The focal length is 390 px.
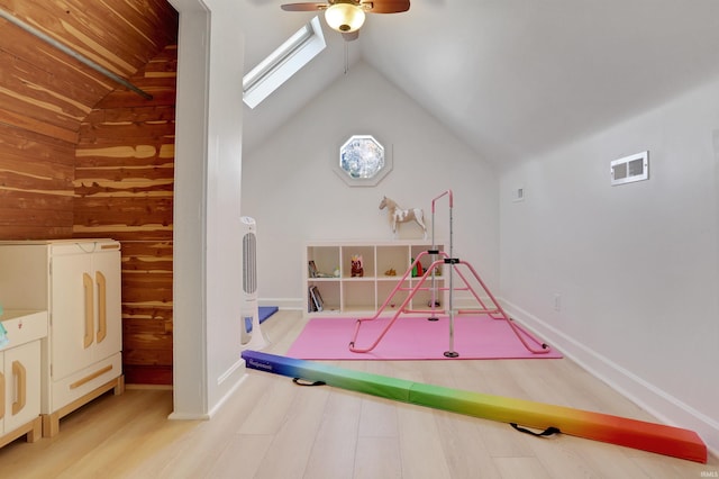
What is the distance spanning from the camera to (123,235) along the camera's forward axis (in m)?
2.32

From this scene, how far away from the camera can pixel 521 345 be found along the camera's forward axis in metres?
3.12

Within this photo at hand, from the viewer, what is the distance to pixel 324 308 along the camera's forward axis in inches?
175

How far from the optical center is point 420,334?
138 inches

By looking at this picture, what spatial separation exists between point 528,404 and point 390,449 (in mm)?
738

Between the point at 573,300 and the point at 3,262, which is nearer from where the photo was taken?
the point at 3,262

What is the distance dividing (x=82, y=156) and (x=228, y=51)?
1.08m

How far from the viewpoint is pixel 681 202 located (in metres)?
1.78

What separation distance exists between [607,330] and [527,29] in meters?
1.84

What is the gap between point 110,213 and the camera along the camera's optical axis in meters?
2.32

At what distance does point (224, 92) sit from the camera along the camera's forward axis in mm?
2176

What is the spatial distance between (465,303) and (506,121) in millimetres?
2178

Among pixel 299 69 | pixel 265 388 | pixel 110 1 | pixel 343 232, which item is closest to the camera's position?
pixel 110 1

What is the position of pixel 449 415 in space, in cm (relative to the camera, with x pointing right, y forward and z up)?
(45, 194, -88)

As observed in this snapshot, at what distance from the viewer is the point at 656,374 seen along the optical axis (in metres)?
1.93

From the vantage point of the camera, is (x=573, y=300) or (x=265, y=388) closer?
(x=265, y=388)

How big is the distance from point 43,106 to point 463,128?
356 centimetres

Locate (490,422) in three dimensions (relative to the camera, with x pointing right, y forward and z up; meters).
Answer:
(0.63, 1.87, -0.88)

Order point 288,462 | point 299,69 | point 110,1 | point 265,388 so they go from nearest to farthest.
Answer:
point 288,462 → point 110,1 → point 265,388 → point 299,69

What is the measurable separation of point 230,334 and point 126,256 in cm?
78

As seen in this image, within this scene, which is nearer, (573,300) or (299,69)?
(573,300)

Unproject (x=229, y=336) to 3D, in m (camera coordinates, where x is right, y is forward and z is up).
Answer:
(-0.77, 2.29, -0.57)

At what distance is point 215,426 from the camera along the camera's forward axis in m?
1.84
